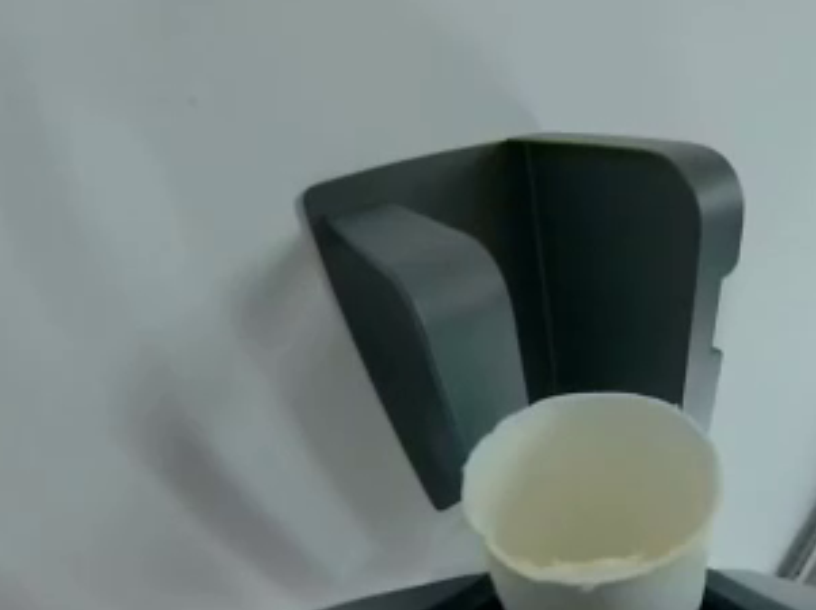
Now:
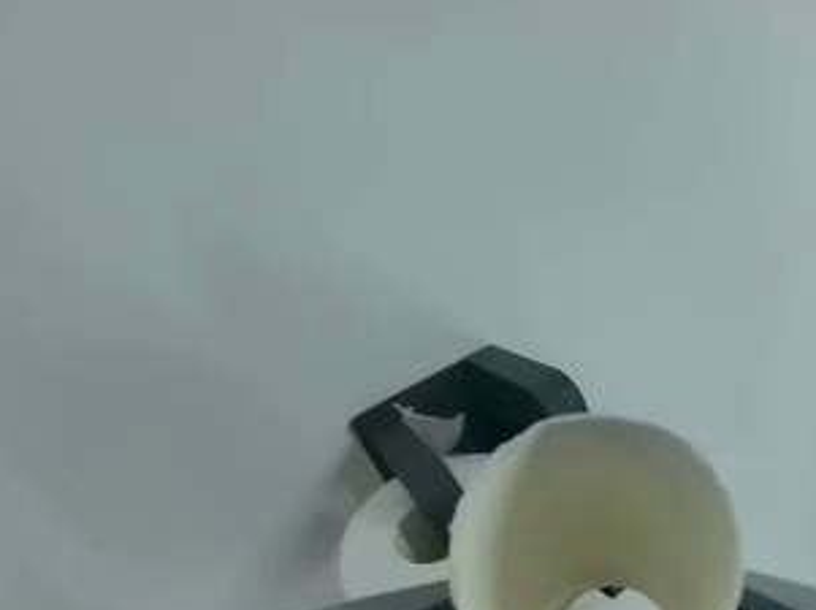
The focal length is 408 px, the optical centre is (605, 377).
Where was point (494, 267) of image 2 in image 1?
[580, 26]
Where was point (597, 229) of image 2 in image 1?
[709, 44]
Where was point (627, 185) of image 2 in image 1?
[749, 11]
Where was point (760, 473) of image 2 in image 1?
[769, 417]
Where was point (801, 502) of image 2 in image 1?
[786, 459]
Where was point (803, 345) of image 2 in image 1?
out of view
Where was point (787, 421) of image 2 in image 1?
[804, 368]
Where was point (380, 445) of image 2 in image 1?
[343, 233]
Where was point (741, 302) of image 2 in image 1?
[811, 213]
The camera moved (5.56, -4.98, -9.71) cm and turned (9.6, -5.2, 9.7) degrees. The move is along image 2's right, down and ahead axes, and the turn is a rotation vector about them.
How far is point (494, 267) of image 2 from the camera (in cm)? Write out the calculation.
Match in image 1: (580, 26)
Lens distortion: too large to triangulate
Depth ≈ 27.1 cm
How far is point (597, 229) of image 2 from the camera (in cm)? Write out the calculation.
Match in image 1: (709, 44)
Lens distortion: too large to triangulate
Depth ≈ 32.2 cm
